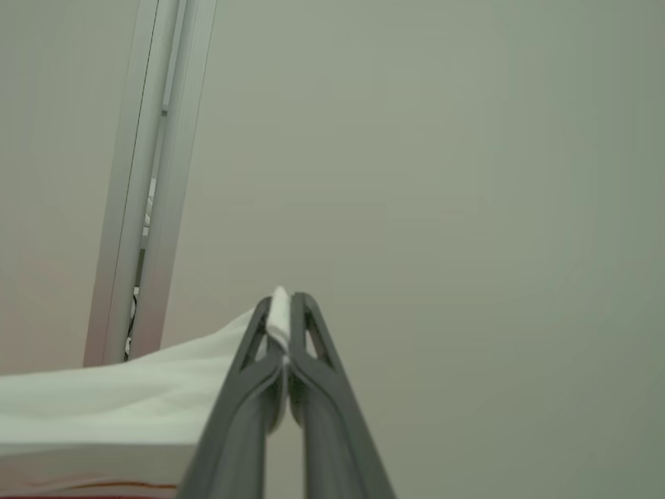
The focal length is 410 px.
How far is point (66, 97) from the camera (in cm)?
39.6
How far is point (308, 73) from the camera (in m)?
0.376
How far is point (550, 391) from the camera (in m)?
0.374
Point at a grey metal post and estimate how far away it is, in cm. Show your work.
Pixel: (146, 149)
Opposite edges: (114, 147), (190, 160)
Span in the image = √((190 − 114)² + (160 − 147)²) = 77 px
Actual span ≈ 7.6 cm
Distance from the camera = focal length × actual span ÷ span in the image = 410 × 7.6 ÷ 77 = 40.5 cm
